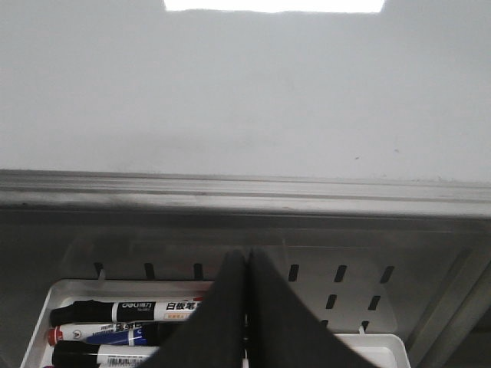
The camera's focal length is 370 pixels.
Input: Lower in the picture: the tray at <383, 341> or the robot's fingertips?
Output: The tray at <383, 341> is lower in the picture.
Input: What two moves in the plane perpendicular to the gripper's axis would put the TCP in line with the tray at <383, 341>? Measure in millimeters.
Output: You'd move 132 millimeters right and 208 millimeters down.
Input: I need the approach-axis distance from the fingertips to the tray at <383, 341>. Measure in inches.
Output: 7.3 inches from the fingertips.
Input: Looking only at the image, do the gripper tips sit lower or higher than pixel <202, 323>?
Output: The gripper tips are higher in the image.
